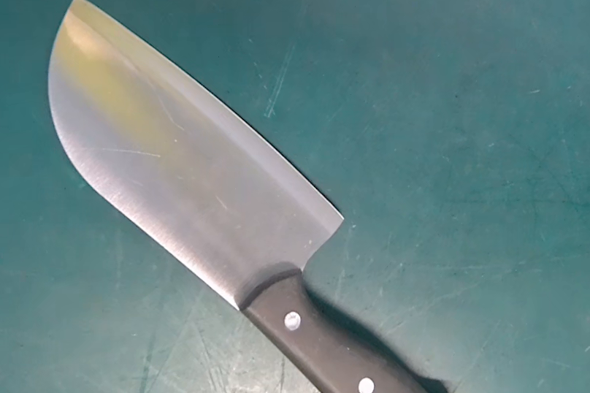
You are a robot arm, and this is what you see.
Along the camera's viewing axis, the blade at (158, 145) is 22.3cm out.
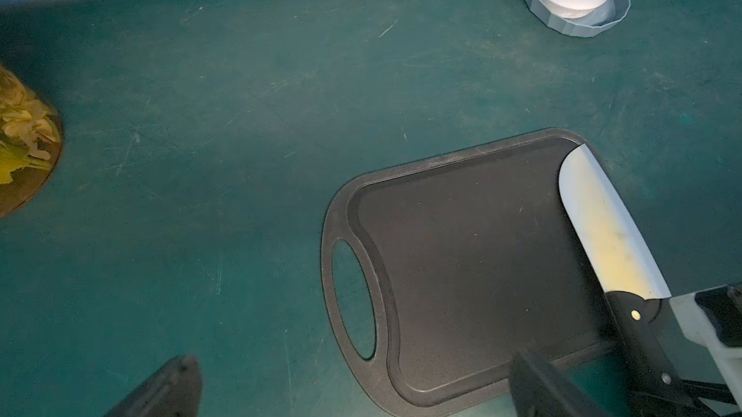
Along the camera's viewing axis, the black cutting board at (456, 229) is 30.6cm out.
